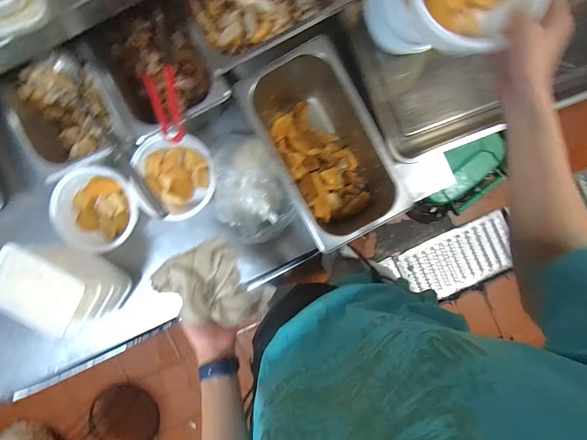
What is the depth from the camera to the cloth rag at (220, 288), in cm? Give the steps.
Edge pixels: (177, 255), (250, 324)
True size across the view ≈ 16.8 cm
Size in pixels = √((250 − 177)² + (324 − 255)²) = 100 px
Focal length ≈ 290 px
Distance = focal length × true size ÷ size in pixels = 290 × 16.8 ÷ 100 = 48.7 cm
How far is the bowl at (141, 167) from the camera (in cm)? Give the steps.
Edge pixels: (186, 134), (186, 219)
True size across the view ≈ 17.7 cm
Size in pixels = 219 − 134 = 85 px
Distance = focal length × true size ÷ size in pixels = 290 × 17.7 ÷ 85 = 60.4 cm
